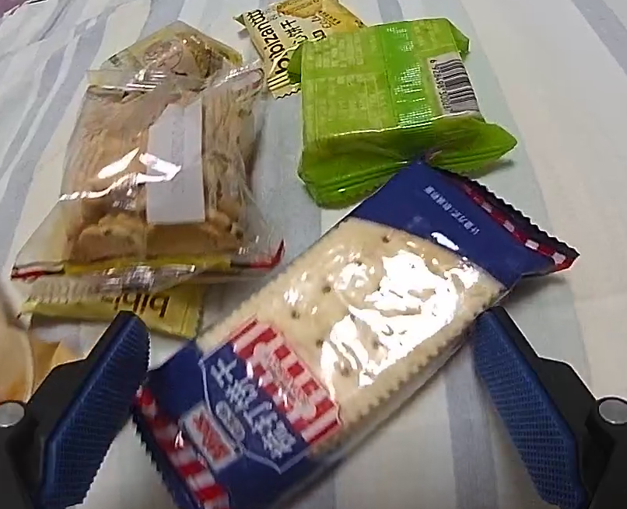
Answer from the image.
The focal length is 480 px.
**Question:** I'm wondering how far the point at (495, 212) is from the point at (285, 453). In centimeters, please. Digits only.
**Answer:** 8.4

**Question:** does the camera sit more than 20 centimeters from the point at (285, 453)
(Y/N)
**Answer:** N

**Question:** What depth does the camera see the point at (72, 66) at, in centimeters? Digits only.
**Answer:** 26.8

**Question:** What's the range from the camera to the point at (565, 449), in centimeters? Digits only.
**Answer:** 7.1

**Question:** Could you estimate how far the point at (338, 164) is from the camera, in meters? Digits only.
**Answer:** 0.144

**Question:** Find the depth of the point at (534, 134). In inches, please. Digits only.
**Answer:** 6.0

